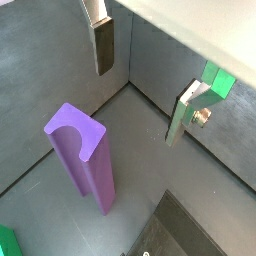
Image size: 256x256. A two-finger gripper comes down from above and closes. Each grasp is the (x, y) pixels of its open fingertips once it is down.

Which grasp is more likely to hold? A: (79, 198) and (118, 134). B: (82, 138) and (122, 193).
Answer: A

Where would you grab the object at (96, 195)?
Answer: [[76, 202], [95, 114]]

